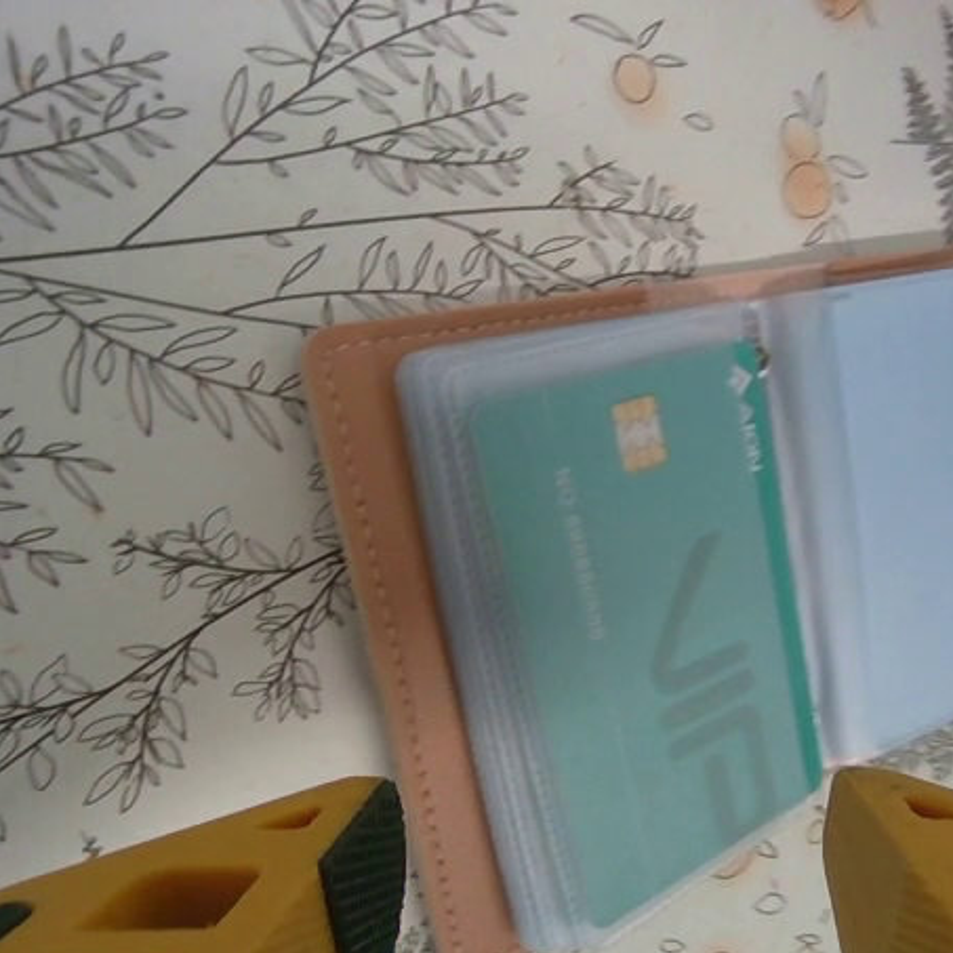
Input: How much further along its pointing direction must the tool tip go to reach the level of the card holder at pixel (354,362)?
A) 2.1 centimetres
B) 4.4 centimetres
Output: B
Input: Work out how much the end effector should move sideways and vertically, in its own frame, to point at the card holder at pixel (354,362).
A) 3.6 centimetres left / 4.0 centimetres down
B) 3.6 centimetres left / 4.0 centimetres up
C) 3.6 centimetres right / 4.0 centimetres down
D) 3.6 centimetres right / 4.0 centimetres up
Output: B
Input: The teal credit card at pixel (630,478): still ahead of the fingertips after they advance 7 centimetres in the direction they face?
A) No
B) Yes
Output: A
